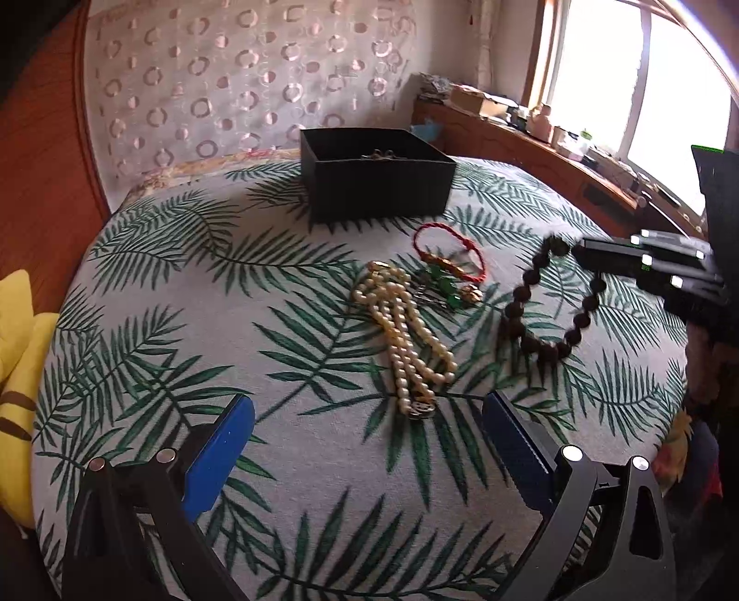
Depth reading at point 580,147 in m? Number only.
1.053
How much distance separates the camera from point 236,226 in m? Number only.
0.224
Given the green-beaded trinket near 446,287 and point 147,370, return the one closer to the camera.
point 147,370
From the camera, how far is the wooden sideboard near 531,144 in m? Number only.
1.099
